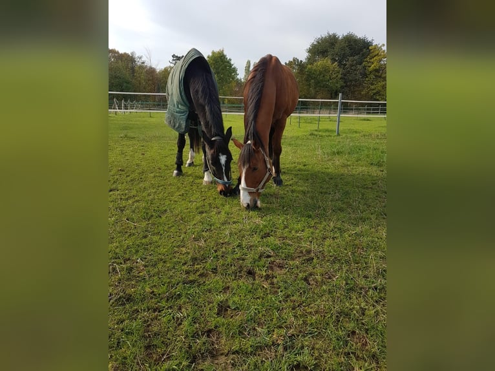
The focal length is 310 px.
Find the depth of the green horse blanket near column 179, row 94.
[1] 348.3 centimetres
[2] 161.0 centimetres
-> 1
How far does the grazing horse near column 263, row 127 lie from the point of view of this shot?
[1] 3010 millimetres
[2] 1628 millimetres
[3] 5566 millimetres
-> 1
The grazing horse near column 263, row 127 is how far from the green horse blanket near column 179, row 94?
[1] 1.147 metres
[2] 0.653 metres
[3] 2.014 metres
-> 1
